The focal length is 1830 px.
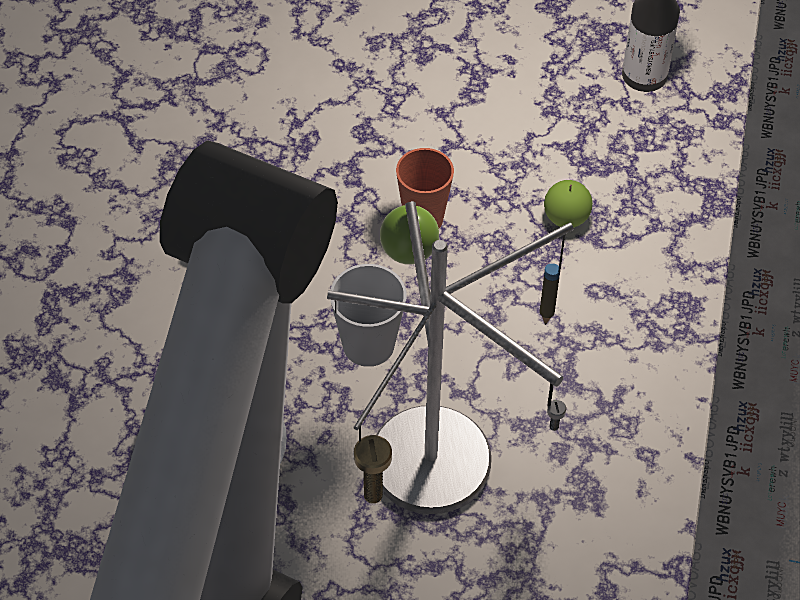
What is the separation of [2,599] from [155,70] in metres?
0.801

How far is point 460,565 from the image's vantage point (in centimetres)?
209.0

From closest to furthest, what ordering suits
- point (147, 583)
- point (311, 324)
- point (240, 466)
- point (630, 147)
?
point (147, 583) < point (240, 466) < point (311, 324) < point (630, 147)

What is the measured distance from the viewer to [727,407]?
9.834 feet

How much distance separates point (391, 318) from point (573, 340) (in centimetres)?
40.1

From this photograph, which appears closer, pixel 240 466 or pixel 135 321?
pixel 240 466

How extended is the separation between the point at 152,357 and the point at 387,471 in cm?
33.3

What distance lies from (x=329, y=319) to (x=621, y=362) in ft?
1.196

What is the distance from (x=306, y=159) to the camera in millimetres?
2427

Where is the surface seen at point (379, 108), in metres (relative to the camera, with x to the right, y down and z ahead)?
(-0.028, -0.259, 2.478)

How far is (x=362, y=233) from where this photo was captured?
2358mm

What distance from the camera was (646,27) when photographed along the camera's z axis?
2.400 metres

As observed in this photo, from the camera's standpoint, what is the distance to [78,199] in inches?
93.93

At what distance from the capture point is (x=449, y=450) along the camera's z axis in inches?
85.02

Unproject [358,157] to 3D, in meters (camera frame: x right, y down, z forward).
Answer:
(-0.055, -0.189, 2.429)

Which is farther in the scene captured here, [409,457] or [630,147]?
[630,147]

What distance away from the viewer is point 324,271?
2.323 m
